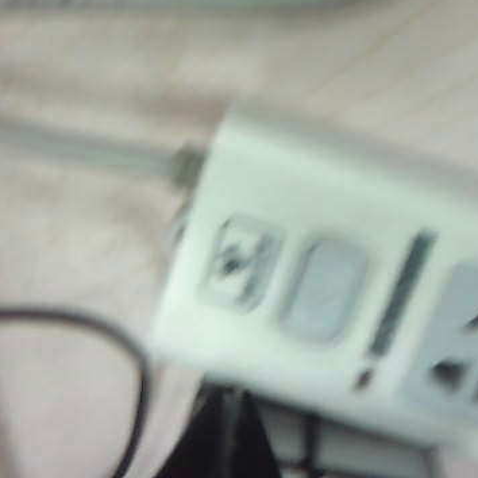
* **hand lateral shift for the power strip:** 3.5 centimeters to the right
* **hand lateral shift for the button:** 1.6 centimeters to the right
